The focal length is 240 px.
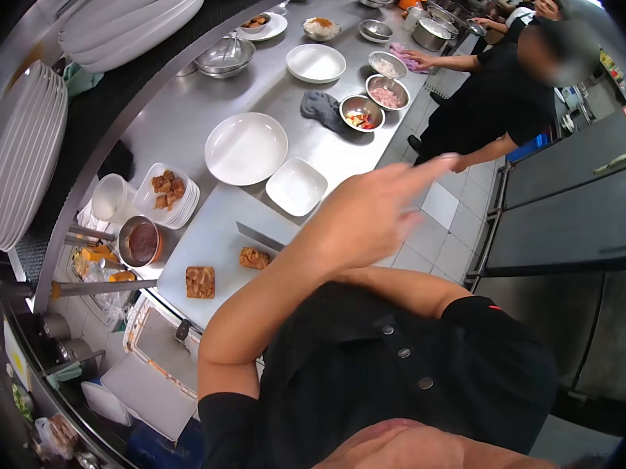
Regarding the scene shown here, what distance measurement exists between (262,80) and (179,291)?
0.796 meters

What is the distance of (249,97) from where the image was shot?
767 mm

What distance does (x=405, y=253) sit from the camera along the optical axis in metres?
1.618

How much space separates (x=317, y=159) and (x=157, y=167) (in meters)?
0.488

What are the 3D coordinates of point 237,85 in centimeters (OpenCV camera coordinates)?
(-30.6, -60.4, 80.2)

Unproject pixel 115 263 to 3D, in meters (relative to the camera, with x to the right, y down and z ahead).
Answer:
(-0.600, 0.086, 0.542)

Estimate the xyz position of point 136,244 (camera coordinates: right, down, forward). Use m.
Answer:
(-0.549, 0.030, 0.600)

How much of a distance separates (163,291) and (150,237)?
17.2 centimetres

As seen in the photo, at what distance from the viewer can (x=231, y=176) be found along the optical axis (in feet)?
2.123

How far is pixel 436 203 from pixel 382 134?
120.4 centimetres

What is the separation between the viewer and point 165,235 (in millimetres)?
666

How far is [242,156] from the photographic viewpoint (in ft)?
2.150

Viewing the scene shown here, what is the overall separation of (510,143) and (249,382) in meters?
1.222

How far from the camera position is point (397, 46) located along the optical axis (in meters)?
0.874

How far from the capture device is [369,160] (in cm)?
78.4

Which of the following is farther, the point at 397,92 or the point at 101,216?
the point at 397,92

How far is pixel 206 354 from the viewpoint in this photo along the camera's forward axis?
267 millimetres

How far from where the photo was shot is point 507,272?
1474mm

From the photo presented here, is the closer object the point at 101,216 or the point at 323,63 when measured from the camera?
the point at 101,216

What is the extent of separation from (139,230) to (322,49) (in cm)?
95.5
